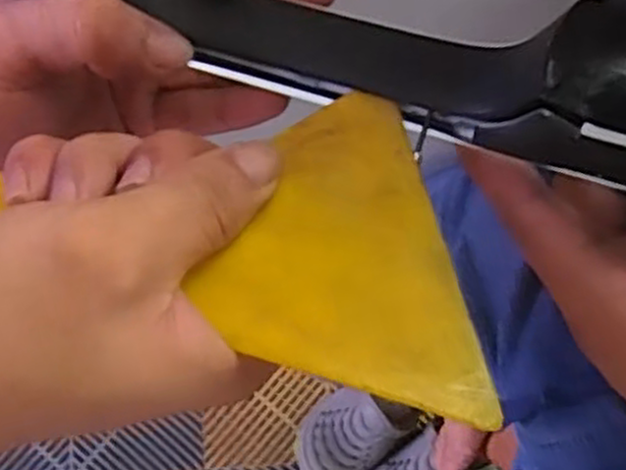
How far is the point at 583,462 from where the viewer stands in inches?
17.69

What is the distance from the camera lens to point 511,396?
18.50 inches

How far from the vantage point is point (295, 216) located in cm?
21.6

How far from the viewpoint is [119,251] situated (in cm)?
17.0

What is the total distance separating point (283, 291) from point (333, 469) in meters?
0.939

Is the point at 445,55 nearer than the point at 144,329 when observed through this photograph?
No

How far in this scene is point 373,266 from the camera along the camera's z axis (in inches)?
8.11

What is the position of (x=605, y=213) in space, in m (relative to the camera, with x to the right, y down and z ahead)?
(0.088, -0.006, 0.240)

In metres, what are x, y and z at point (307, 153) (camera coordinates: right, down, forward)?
(-0.002, -0.024, 0.229)

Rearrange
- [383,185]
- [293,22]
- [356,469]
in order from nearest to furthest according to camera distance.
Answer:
[383,185] → [293,22] → [356,469]

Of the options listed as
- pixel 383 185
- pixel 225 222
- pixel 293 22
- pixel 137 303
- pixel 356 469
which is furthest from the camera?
pixel 356 469

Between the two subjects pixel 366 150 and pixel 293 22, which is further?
pixel 293 22

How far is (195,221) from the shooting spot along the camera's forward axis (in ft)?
0.617

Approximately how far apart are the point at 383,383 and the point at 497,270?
0.967ft

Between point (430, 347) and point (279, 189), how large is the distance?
0.063 meters

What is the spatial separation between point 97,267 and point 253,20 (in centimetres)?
12.0

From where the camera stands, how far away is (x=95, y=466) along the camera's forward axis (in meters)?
1.101

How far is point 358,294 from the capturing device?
0.200 m

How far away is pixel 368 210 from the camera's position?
21.7 cm

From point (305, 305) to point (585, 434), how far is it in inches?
11.92

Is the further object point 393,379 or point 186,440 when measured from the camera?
point 186,440

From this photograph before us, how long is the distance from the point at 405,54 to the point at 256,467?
0.980 m

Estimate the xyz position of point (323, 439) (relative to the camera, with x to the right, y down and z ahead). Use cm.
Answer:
(1.6, 29.6, 109.8)
